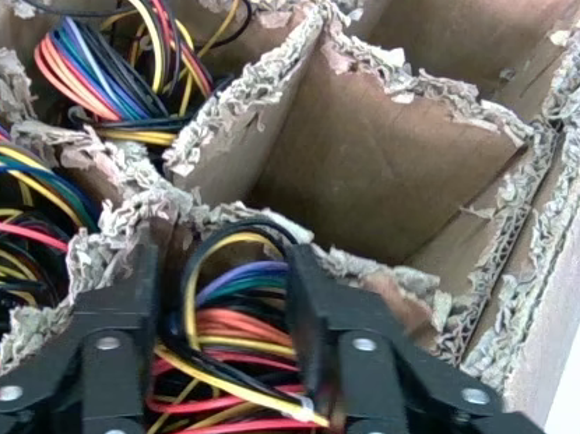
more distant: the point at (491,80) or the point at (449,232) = point at (491,80)
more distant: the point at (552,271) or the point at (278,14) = point at (278,14)
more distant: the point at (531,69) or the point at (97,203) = point at (531,69)
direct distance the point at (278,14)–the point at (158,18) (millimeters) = 56
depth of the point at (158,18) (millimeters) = 185
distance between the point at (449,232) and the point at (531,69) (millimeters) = 93
